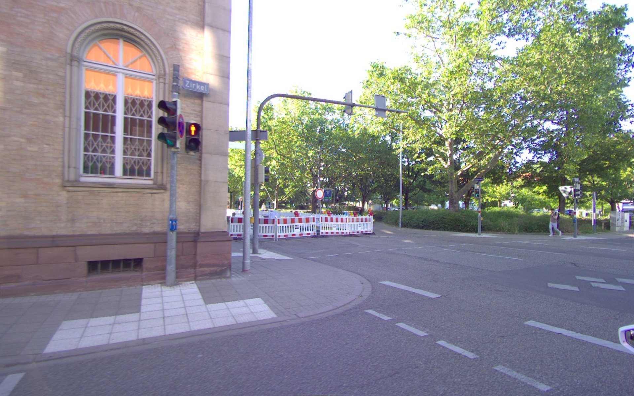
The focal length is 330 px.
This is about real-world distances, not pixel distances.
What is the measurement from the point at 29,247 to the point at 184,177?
2.58 m

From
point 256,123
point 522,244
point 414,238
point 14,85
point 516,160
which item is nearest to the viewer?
point 14,85

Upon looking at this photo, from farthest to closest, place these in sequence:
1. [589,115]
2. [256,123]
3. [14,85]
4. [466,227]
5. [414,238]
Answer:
1. [466,227]
2. [589,115]
3. [414,238]
4. [256,123]
5. [14,85]

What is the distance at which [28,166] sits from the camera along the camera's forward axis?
5200 millimetres

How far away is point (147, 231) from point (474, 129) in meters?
21.4

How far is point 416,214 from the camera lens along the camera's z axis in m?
25.7

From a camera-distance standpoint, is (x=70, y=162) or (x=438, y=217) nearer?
(x=70, y=162)

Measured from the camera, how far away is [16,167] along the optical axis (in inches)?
202

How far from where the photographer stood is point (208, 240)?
6.52 metres

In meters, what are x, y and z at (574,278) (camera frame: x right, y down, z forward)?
(5.49, 1.62, 7.01)

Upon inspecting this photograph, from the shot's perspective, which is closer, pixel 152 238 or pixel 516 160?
pixel 152 238

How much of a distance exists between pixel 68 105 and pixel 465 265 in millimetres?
9065

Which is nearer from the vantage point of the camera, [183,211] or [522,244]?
[183,211]

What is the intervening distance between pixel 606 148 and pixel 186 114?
31188 mm

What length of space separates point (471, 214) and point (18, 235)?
77.0ft

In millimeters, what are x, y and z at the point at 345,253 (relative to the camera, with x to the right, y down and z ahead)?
(827, 1641, 10444)

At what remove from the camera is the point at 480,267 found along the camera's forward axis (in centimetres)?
821

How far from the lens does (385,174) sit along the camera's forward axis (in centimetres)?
4327

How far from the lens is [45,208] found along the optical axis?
530cm

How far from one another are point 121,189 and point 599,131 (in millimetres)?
32571

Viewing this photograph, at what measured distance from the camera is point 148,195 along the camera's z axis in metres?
6.08

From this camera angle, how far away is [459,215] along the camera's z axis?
2253 centimetres

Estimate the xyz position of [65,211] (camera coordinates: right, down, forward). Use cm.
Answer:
(-424, 18, 544)
